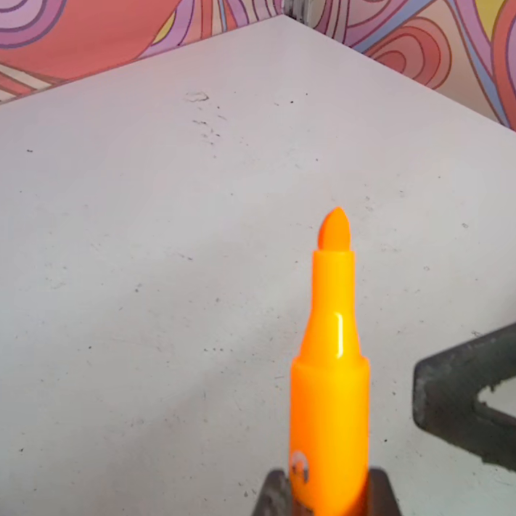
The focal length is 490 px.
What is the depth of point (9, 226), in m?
0.413
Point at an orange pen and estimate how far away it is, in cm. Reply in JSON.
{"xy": [327, 461], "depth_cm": 8.2}
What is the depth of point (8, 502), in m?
0.270
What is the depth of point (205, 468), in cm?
29.6
